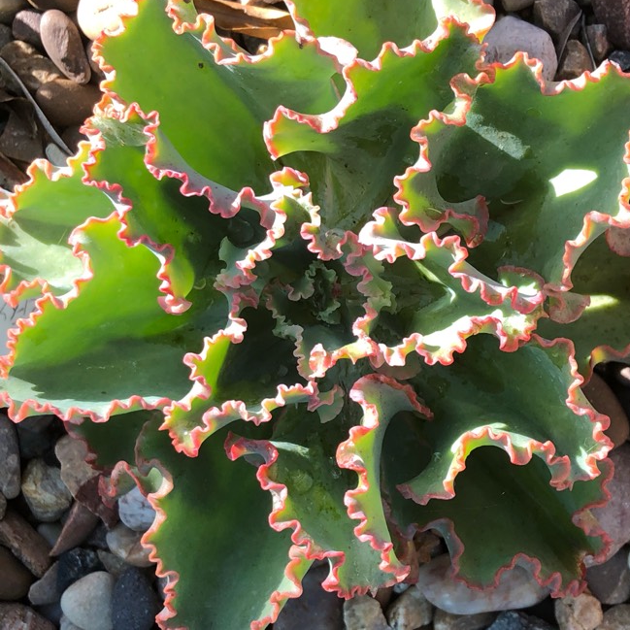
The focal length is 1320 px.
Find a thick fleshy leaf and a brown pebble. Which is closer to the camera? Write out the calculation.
Thick fleshy leaf: at (536, 165), depth ≈ 47.8 cm
Brown pebble: at (65, 46), depth ≈ 60.2 cm
Depths: 47.8 < 60.2
Closer: thick fleshy leaf
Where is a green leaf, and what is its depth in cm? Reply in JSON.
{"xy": [629, 301], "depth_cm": 52.7}
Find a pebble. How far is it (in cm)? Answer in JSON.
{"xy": [478, 599], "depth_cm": 55.8}
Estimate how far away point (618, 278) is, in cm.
52.7
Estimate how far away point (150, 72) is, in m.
0.481
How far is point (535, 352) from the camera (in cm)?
47.3
